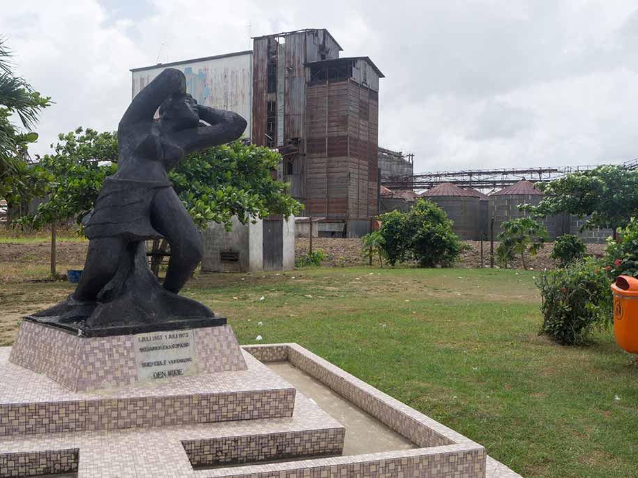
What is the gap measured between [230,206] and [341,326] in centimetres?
505

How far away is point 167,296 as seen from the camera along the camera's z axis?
5.01 meters

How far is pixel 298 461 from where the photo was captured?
11.1 feet

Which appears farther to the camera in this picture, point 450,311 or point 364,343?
point 450,311

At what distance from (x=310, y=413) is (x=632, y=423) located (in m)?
2.37

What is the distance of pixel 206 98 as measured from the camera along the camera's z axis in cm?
3367

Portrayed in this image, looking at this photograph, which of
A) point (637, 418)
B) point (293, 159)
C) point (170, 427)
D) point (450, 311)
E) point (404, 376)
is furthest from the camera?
point (293, 159)

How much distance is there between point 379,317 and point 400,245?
1177 cm

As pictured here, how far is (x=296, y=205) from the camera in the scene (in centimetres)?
1464

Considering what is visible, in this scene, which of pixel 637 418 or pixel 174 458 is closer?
pixel 174 458

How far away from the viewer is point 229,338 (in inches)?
192

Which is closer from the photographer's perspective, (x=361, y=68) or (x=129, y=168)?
(x=129, y=168)

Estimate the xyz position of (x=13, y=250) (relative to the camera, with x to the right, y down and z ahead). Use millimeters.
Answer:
(-9417, 341, 19756)

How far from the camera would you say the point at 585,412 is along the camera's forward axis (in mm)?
4943

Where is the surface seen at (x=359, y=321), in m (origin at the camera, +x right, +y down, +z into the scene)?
(0.57, 1.17, 9.13)

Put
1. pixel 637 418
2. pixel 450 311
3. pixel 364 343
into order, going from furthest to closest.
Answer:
pixel 450 311 → pixel 364 343 → pixel 637 418

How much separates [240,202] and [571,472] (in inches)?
384

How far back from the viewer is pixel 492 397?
17.4 ft

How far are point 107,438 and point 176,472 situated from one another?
2.71ft

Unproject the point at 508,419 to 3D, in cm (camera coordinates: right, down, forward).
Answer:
(140, 134, 475)

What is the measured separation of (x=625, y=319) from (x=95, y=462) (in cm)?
442

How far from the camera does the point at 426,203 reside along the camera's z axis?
21791 millimetres

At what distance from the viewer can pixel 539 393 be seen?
5.46 m
